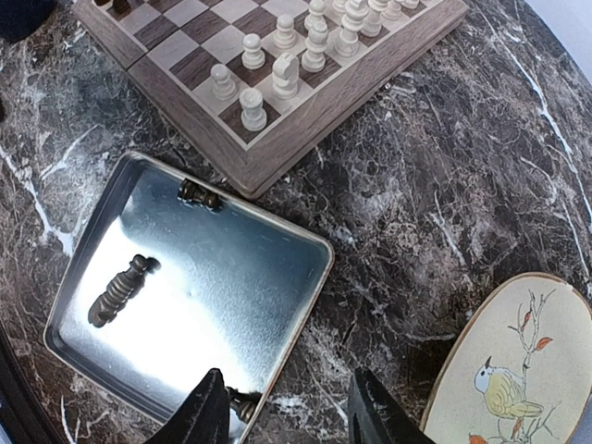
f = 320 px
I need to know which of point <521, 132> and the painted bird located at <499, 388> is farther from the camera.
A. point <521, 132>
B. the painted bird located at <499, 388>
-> A.
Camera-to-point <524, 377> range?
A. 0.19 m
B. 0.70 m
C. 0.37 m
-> A.
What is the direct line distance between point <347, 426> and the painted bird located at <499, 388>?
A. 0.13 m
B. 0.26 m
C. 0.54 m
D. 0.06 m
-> A.
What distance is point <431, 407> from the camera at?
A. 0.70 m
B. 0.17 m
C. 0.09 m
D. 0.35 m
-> B.
